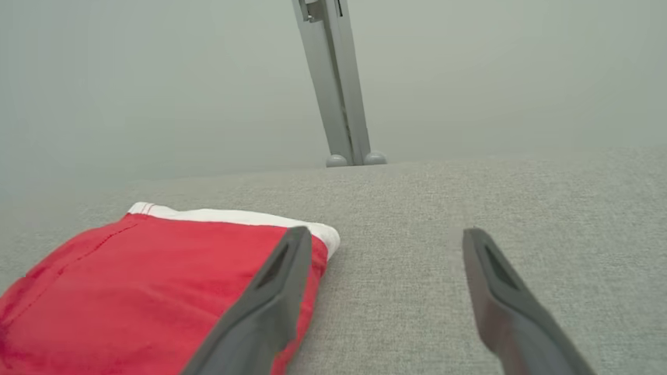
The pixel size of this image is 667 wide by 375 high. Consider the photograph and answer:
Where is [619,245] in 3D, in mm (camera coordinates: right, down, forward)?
(178, 36, 220)

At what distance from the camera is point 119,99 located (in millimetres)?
731

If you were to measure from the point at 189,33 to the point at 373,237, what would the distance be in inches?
20.86

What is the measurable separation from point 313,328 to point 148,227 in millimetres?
129

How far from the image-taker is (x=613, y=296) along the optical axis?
0.626 ft

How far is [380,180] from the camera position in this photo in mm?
358

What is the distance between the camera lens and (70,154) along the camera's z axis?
2.679 feet

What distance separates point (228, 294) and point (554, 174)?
0.885ft

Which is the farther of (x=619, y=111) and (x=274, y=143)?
(x=274, y=143)

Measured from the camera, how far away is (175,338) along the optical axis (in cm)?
17.5

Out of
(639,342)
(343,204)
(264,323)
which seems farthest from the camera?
(343,204)

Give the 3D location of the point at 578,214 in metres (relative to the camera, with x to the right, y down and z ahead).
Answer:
(0.173, 0.019, 0.253)

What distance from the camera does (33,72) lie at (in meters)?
0.734

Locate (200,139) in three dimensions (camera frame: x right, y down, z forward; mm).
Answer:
(-242, -88, 740)

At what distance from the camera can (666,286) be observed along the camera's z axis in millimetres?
189

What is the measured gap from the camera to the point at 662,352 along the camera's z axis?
160 millimetres

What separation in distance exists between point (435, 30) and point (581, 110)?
264 mm

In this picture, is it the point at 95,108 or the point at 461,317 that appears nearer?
the point at 461,317

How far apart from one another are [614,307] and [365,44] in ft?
1.693

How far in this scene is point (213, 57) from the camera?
0.657 metres

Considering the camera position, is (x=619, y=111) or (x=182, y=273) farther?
(x=619, y=111)

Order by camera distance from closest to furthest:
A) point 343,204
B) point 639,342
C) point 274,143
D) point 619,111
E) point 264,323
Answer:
point 264,323
point 639,342
point 343,204
point 619,111
point 274,143

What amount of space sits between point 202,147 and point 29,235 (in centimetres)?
37.9
